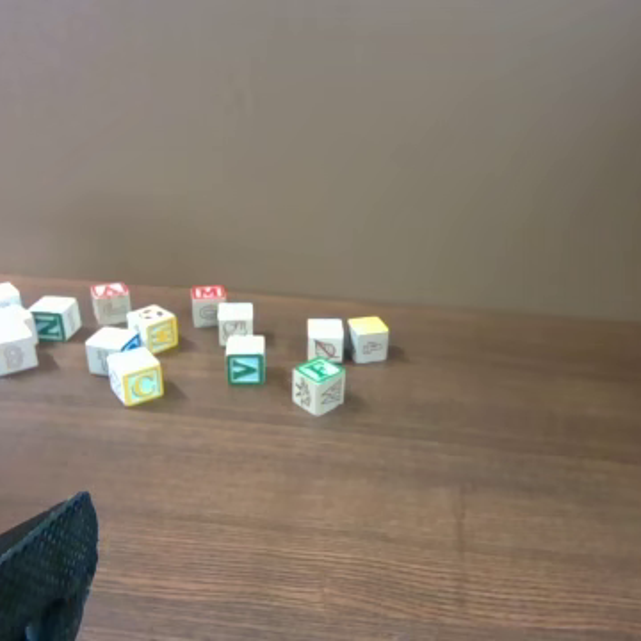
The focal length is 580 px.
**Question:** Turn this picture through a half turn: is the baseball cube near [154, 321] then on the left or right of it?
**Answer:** right

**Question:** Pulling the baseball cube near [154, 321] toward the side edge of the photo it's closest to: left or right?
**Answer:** left

